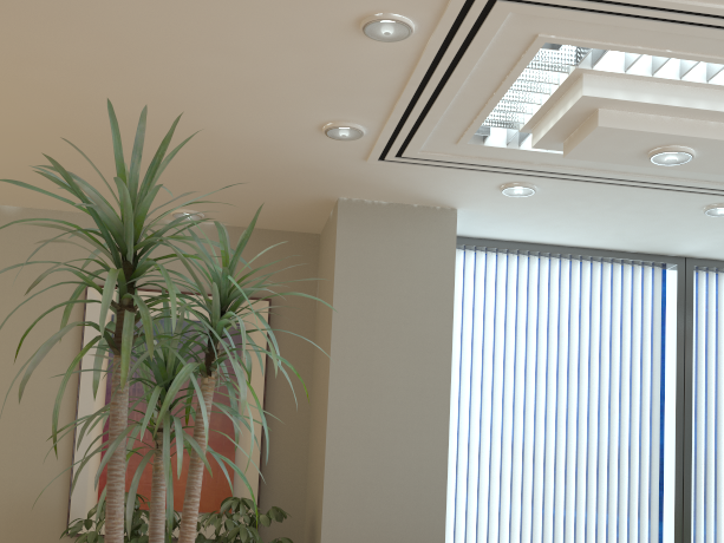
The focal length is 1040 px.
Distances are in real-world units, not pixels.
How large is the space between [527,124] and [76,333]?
3.58 meters

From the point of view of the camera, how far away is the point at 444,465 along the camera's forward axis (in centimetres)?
655

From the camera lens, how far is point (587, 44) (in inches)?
177

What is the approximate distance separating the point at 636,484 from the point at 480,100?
3.65 meters

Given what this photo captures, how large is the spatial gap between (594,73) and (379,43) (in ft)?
3.26

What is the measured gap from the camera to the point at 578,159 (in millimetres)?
5373

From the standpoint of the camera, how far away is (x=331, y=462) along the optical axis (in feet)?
21.1

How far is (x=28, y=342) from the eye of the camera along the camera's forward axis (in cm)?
721

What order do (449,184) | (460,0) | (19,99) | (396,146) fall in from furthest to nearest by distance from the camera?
(449,184) > (396,146) > (19,99) > (460,0)

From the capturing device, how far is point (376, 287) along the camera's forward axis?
22.1 ft

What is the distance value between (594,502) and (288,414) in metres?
2.32

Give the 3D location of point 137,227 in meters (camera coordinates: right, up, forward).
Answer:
(-0.58, 0.11, 2.72)

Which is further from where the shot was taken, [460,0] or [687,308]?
[687,308]

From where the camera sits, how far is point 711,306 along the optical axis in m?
7.92

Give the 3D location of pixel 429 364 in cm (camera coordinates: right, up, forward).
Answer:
(43, -60, 668)

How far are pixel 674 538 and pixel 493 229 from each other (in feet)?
8.52

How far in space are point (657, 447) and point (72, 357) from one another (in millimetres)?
4279

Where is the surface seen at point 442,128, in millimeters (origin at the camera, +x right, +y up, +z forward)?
(420, 741, 5548)

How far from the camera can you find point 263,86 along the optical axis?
5.14 m

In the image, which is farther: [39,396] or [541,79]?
[39,396]

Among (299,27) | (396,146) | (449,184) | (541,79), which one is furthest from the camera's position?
(449,184)

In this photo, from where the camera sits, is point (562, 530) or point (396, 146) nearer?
point (396, 146)

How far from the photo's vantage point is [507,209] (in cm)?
690
